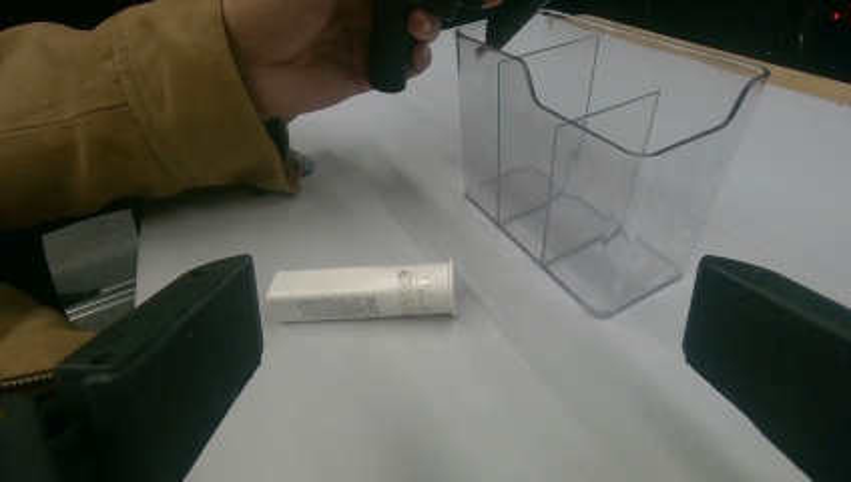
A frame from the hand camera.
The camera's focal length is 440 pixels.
Question: will need to grip the tube, how wide is it
[centimeters] Format: JSON
Answer: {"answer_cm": 2.4}

Question: Can you tell how far the tan sleeve is from the camera? [centimeters] Format: JSON
Answer: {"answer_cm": 24.2}

Question: Next: overall length of the tube. [centimeters] Format: JSON
Answer: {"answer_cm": 8.6}

Question: How far apart are the tube at [362, 294] and the tan sleeve at [121, 111] in real space, point to point? [centimeters] Format: JSON
Answer: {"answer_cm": 17.6}

